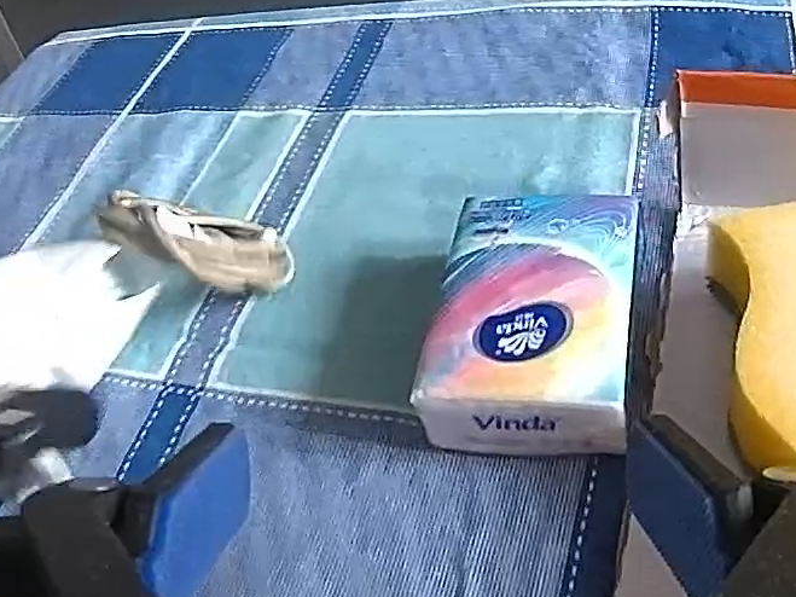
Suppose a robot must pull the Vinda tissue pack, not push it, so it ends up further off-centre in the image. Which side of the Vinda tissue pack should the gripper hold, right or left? right
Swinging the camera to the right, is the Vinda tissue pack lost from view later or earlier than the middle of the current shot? later
